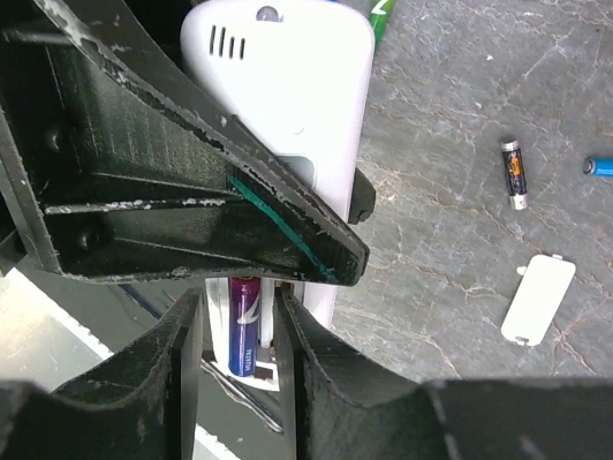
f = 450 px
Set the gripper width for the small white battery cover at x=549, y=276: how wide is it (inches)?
1.1 inches
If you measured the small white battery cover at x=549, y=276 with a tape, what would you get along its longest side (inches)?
2.5 inches
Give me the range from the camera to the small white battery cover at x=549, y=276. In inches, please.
11.3 inches
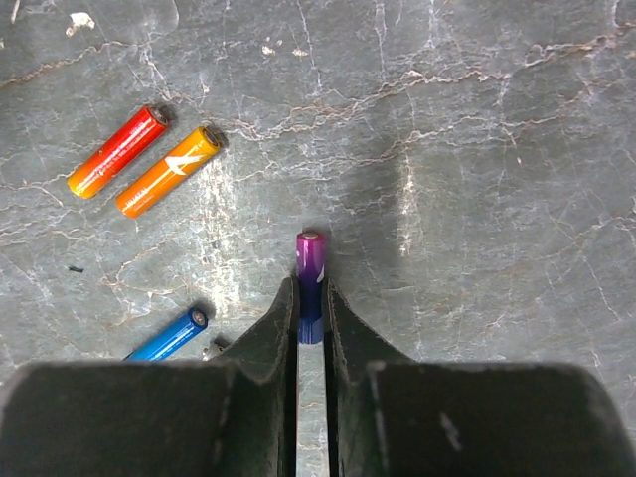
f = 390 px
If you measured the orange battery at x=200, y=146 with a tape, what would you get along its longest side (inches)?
1.7 inches
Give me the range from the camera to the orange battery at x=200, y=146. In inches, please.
5.1 inches
